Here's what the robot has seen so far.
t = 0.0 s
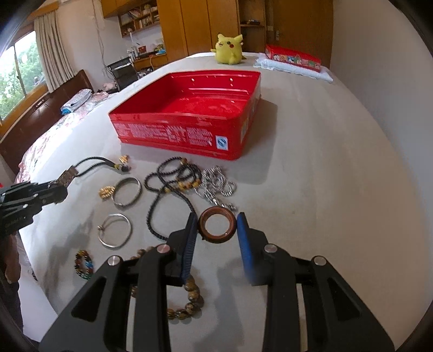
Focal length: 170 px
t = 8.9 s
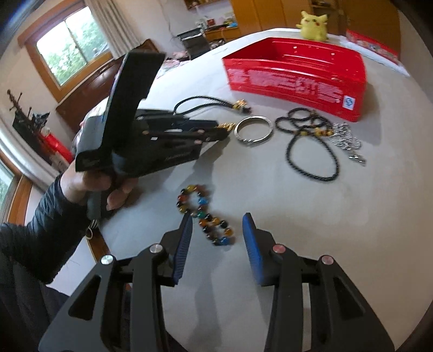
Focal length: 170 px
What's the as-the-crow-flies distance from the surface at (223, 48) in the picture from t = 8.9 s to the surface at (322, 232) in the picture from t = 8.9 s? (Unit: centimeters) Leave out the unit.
74.9
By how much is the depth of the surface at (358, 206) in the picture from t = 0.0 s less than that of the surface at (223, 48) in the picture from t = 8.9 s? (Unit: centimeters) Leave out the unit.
39.8
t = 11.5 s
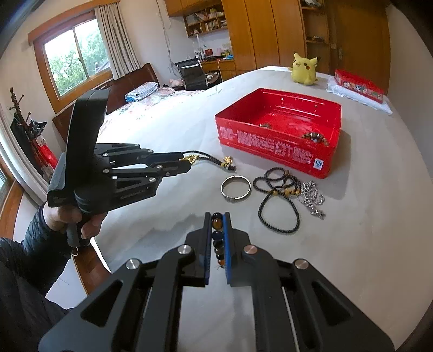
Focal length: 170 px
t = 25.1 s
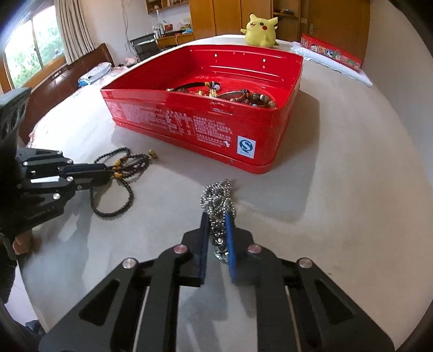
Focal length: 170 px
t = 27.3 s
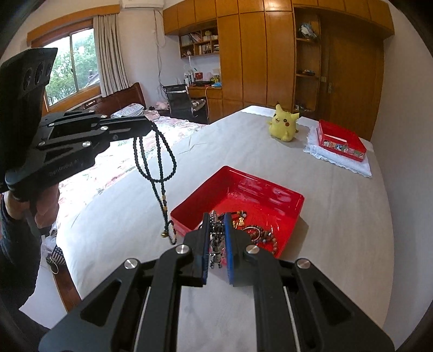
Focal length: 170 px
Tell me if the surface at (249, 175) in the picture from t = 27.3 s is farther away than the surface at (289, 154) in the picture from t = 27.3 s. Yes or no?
No.
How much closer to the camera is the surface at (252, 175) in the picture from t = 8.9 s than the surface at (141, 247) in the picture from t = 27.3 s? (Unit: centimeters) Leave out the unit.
18.4
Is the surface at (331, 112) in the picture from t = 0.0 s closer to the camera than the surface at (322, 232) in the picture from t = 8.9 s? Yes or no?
No.
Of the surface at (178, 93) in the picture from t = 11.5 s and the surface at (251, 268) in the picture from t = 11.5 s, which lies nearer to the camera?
surface at (251, 268) in the picture from t = 11.5 s
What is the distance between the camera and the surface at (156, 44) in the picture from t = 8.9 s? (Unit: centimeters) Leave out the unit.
198.8
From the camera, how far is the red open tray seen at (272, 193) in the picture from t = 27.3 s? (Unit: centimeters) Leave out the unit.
43.2
